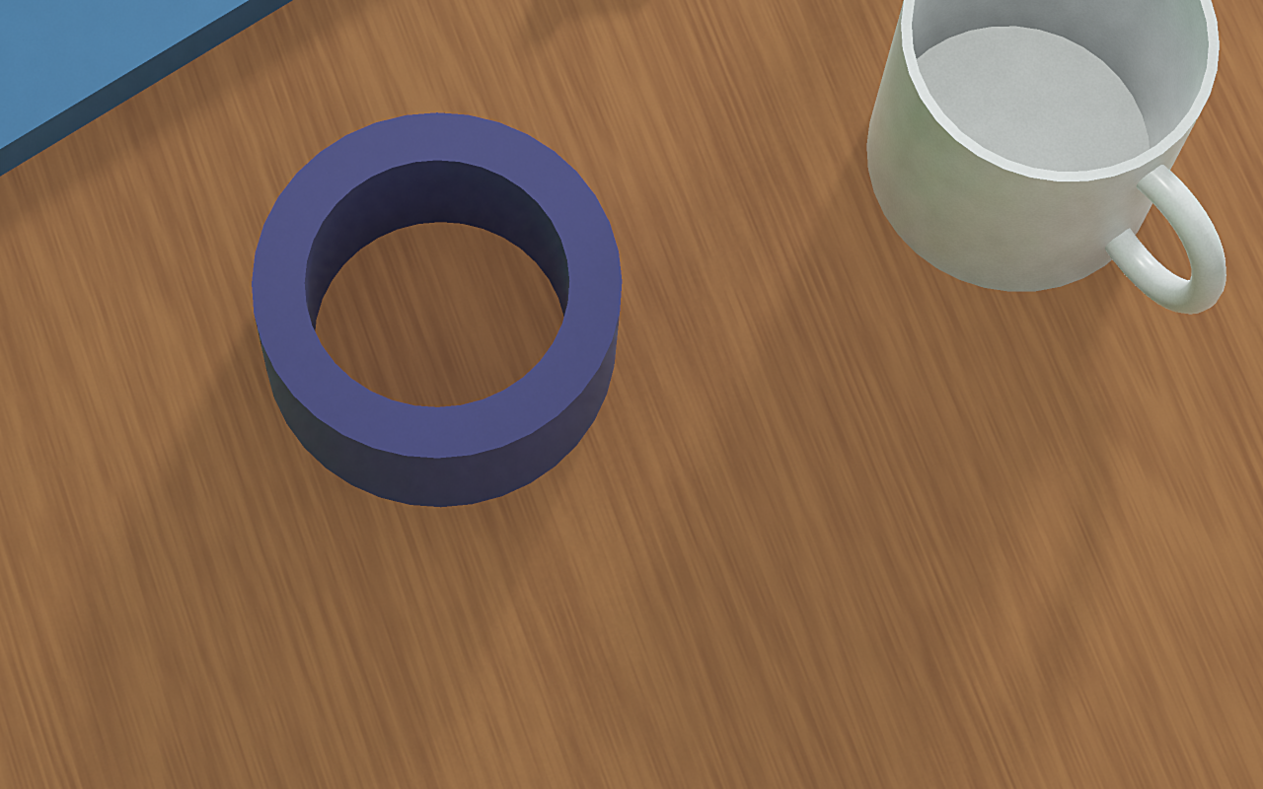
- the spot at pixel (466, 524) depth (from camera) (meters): 0.90
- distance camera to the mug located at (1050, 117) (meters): 0.95
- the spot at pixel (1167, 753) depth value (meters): 0.89
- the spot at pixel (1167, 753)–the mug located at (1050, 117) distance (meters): 0.20
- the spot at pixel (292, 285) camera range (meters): 0.87
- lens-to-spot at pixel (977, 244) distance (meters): 0.91
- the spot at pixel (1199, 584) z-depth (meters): 0.91
